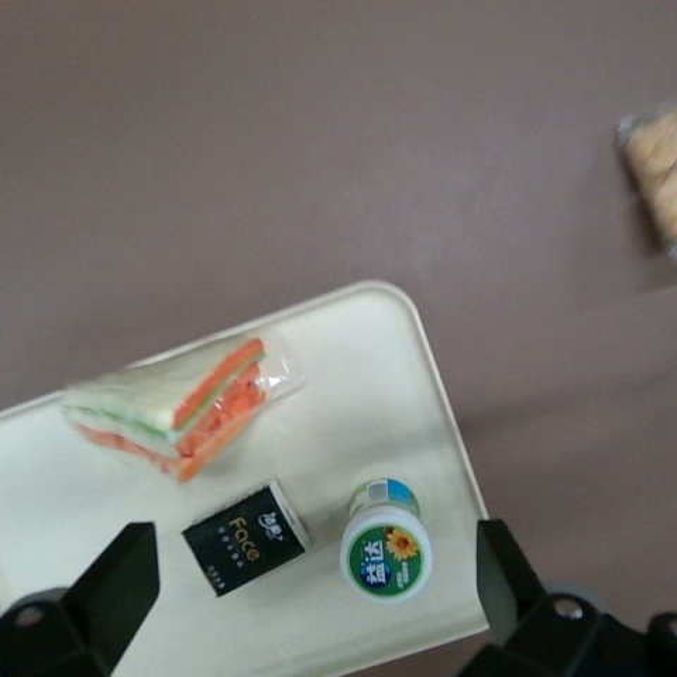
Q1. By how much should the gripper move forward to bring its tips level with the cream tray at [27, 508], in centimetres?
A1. About 24.3 centimetres

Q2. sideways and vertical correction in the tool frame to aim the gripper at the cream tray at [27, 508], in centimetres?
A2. Left 24.3 centimetres, down 10.8 centimetres

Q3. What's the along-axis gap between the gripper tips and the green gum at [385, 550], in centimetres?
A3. About 15.1 centimetres

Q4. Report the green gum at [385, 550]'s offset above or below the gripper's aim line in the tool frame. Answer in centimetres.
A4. Down 9.0 centimetres

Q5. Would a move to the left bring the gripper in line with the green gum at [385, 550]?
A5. No

